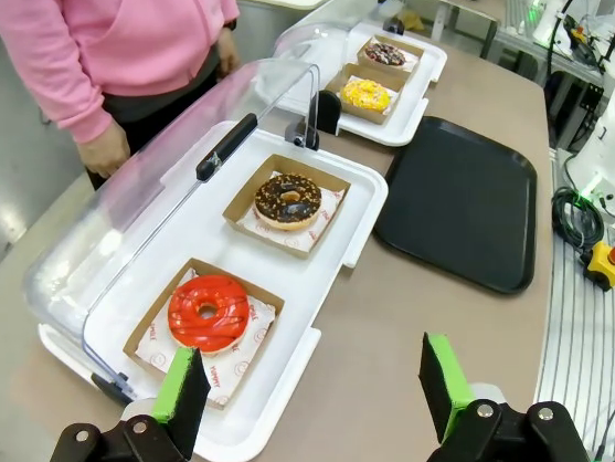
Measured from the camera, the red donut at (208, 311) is 441 millimetres away.
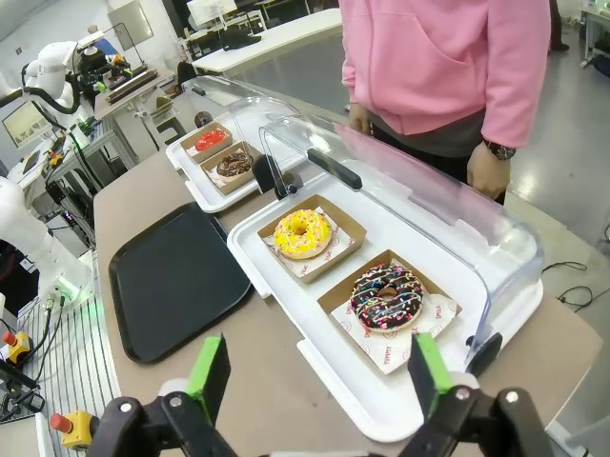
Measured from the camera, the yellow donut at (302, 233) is 565 millimetres away.
